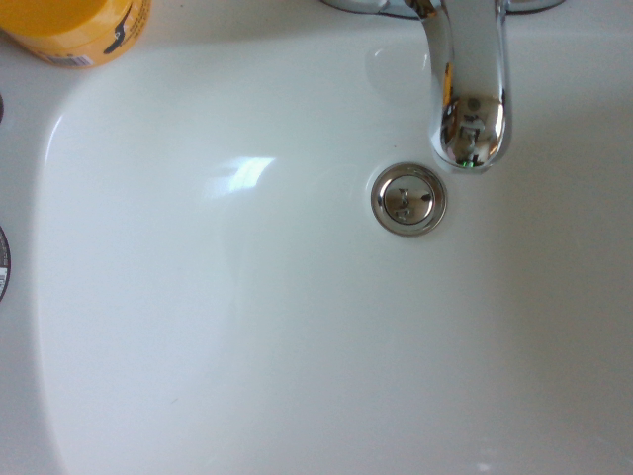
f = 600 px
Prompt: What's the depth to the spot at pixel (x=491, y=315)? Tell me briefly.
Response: Roughly 15.1 inches from the viewpoint.

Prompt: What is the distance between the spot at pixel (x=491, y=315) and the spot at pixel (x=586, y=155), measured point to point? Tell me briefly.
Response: Around 4.7 inches.

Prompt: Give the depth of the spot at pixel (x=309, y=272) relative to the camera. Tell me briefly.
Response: 15.3 inches.

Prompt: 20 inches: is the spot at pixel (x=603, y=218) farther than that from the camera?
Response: No

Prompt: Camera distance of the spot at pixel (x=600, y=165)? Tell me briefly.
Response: 15.2 inches, roughly.

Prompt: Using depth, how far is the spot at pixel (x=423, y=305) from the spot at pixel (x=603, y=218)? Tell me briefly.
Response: About 5.0 inches.

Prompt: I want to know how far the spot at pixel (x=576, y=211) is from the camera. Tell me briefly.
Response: Its depth is about 15.2 inches.

